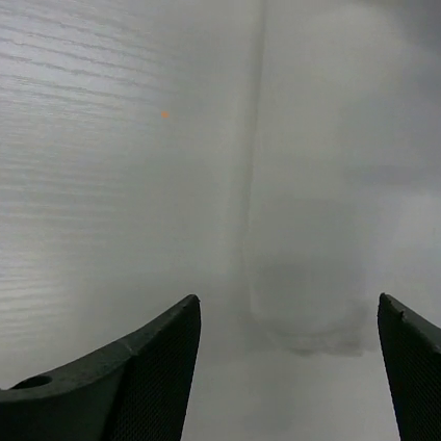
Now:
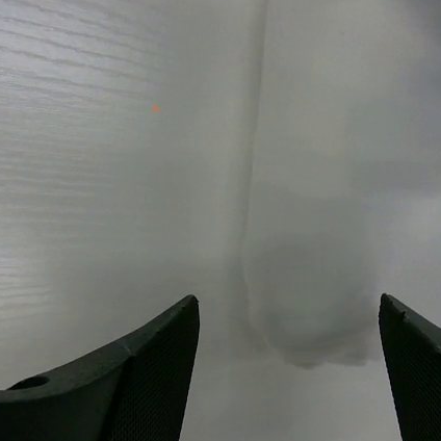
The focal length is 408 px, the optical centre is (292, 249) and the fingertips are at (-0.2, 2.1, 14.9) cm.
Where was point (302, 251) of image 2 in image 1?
[300, 249]
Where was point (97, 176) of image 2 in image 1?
[110, 177]
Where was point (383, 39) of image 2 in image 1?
[371, 46]
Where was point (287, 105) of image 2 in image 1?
[284, 112]
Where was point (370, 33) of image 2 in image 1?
[359, 42]
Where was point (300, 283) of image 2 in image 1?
[299, 280]
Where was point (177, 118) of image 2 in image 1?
[184, 123]
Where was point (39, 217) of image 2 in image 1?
[57, 215]
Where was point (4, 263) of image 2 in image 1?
[23, 257]
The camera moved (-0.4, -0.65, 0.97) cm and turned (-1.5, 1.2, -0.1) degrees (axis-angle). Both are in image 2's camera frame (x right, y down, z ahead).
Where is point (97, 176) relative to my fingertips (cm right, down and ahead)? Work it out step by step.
In image 1: (110, 177)
Lens distortion: small
Without the rotation = (110, 177) rotated by (1.5, -1.2, 0.1) degrees = (99, 165)
Parallax in y = 165 - 176 = -11 px
Pixels from centre = 165 - 249 = -84 px
Depth = (focal length * move down - pixels from centre * move ahead) / parallax = (408 * (-0.65) - (-84) * 0.97) / (-11) = (-265.2 - (-81.48)) / (-11) = -183.72 / (-11) = 16.7 cm
Right of the camera = (x - centre x) * depth / focal length = (97 - 292) * 16.7 / 408 = -8.0 cm
Down from the camera = (y - centre y) * depth / focal length = (176 - 249) * 16.7 / 408 = -3.0 cm
From the fingertips = (right, down, depth) - fingertips = (-8.0, -3.0, 16.7) - (-0.2, 2.1, 14.9) = (-7.8, -5.1, 1.8) cm
Between the fingers? no
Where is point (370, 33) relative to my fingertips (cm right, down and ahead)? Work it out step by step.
In image 1: (359, 42)
Lens distortion: too large to triangulate
Depth: about 20.4 cm
Right of the camera = (x - centre x) * depth / focal length = (370 - 292) * 20.4 / 408 = 3.9 cm
Down from the camera = (y - centre y) * depth / focal length = (33 - 249) * 20.4 / 408 = -10.8 cm
From the fingertips = (right, down, depth) - fingertips = (3.9, -10.8, 20.4) - (-0.2, 2.1, 14.9) = (4.1, -12.9, 5.5) cm
Between the fingers? no
